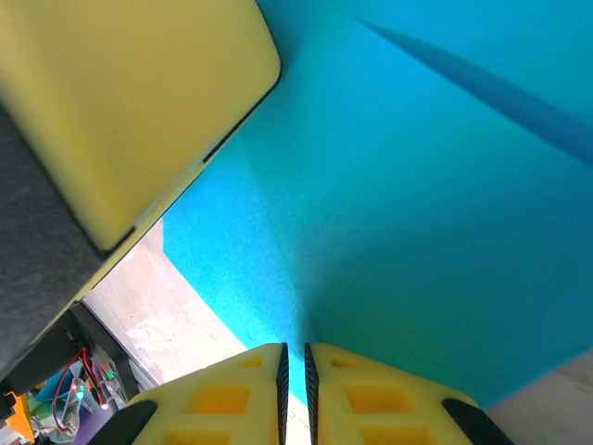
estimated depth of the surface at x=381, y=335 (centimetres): 7
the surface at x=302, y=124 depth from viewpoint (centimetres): 7
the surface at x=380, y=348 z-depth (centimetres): 7
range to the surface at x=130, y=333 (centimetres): 23
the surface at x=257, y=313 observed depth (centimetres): 10
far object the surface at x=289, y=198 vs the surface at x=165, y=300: surface at x=165, y=300
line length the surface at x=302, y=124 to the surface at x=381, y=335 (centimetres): 4
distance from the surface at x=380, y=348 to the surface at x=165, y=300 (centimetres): 11
